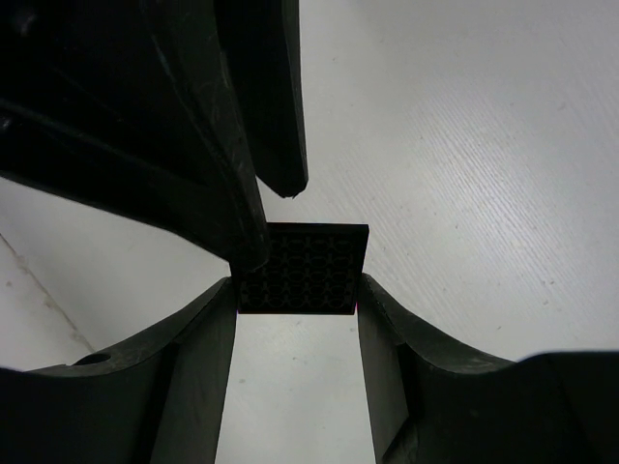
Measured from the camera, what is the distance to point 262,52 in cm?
10.9

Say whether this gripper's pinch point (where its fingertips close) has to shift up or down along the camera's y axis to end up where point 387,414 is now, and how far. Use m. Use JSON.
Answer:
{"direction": "down", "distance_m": 0.021}

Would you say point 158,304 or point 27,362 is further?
point 27,362

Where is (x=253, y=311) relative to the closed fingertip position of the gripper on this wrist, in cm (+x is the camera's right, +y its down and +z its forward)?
(-1.8, 1.2, 0.6)

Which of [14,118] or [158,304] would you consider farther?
[158,304]

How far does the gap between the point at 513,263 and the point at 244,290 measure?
0.873 feet

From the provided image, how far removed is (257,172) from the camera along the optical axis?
14.1 cm

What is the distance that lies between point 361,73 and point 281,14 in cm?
22.8

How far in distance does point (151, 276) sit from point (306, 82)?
0.759ft

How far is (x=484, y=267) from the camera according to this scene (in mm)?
329

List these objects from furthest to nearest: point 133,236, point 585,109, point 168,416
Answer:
1. point 133,236
2. point 585,109
3. point 168,416

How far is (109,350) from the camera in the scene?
0.080 m

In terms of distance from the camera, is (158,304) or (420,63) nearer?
(420,63)

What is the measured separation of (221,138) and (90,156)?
0.034 m

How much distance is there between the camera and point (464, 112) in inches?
12.09

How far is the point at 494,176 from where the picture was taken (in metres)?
0.313

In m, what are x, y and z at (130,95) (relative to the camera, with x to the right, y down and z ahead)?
(-0.036, -0.027, 0.074)

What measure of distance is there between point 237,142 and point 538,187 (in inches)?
11.89

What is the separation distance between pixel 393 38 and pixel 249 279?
253mm

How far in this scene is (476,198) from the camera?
0.318 meters

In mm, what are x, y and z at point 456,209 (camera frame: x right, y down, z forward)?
(122, -22, 322)

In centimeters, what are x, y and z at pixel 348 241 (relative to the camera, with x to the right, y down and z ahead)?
(1.3, 0.2, 13.0)

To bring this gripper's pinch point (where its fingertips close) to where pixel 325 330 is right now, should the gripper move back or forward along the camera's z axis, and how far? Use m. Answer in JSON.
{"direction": "forward", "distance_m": 0.208}

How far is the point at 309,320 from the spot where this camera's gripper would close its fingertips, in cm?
21.7

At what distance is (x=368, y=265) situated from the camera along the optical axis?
1.118ft

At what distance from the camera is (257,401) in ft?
1.250

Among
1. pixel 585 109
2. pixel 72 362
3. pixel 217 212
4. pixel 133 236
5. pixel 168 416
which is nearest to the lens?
pixel 168 416
